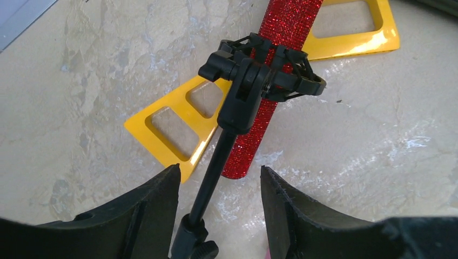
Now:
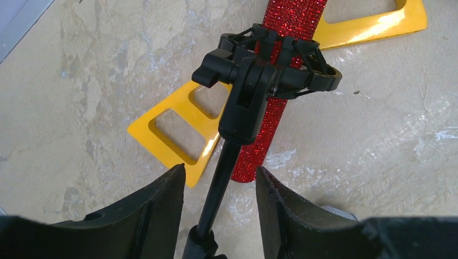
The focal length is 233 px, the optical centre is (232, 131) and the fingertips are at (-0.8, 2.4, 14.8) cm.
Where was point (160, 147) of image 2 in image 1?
[154, 142]
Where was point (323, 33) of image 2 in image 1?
[311, 46]
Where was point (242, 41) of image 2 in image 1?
[240, 47]
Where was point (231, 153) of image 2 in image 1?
[227, 143]
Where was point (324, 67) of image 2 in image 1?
[311, 74]
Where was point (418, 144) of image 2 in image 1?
[392, 151]
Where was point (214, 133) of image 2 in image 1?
[207, 132]
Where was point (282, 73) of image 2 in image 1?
[275, 74]
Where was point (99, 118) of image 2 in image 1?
[95, 112]
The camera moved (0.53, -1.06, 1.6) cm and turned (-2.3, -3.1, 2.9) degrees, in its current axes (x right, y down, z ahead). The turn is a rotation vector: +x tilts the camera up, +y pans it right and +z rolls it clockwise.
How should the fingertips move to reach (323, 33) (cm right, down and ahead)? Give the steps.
In image 1: (311, 46)
Lens distortion: small
Without the rotation = (311, 46) rotated by (2.3, 3.1, -2.9) degrees = (322, 29)
Shift in y = 29 - 33 = -4 px, too small to triangulate
Estimated depth ≈ 20.3 cm
Right of the camera ≈ 8.0 cm
Down from the camera ≈ -8.7 cm
From the fingertips = (right, down, depth) - fingertips = (8.0, -8.7, 20.3) - (-0.8, 2.4, 14.8) = (8.8, -11.1, 5.5) cm
Between the fingers? no
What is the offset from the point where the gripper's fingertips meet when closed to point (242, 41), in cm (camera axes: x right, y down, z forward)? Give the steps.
In image 1: (240, 47)
Lens distortion: small
Without the rotation = (240, 47) rotated by (2.3, 3.1, -2.9) degrees = (248, 35)
Shift in x = 248 - 242 = 6 px, too small to triangulate
Estimated depth ≈ 15.5 cm
Right of the camera = (x - centre x) · depth / focal length = (242 - 232) · 15.5 / 233 = 0.7 cm
Down from the camera = (y - centre y) · depth / focal length = (41 - 131) · 15.5 / 233 = -6.0 cm
From the fingertips = (right, down, depth) - fingertips = (0.7, -6.0, 15.5) - (-0.8, 2.4, 14.8) = (1.5, -8.4, 0.7) cm
Between the fingers? no
